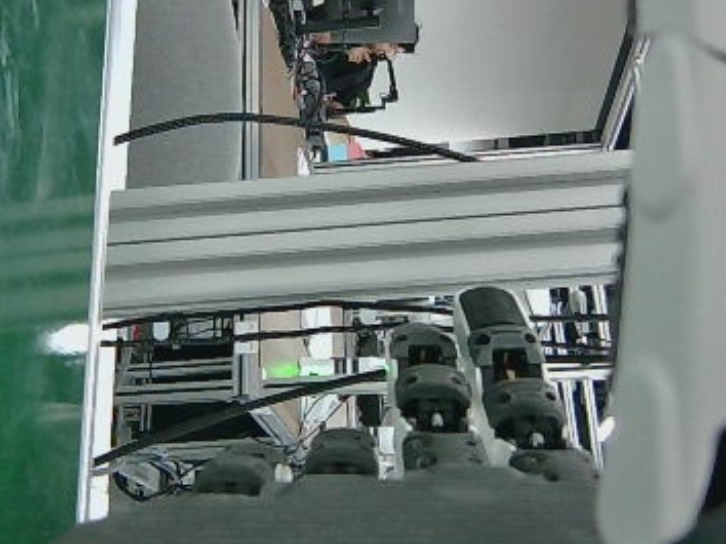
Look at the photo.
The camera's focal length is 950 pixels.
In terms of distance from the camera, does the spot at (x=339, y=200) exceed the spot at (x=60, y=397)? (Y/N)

Y.

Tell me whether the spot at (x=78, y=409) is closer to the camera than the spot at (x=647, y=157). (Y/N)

N.

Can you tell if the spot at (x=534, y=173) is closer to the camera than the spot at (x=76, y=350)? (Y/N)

N.

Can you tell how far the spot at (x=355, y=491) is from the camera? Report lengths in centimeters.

9.8 centimeters.

